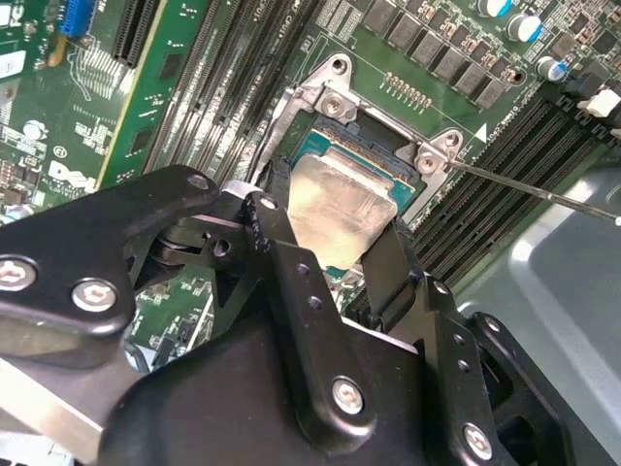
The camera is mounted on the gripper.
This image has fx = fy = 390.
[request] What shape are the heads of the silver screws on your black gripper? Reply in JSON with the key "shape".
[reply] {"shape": "round"}
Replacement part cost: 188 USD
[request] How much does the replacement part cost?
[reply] The replacement part costs 188 USD.
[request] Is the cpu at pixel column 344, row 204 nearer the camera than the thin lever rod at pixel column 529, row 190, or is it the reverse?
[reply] the thin lever rod
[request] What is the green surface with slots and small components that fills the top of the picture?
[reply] It is a computer circuit board.
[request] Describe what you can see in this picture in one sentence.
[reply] A black robotic gripper is reaching toward a metal-topped processor at an open socket on a green computer motherboard with long black memory slots on both sides.
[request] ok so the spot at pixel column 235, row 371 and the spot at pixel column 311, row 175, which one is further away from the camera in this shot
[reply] the spot at pixel column 311, row 175
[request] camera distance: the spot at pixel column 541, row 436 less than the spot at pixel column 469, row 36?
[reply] yes
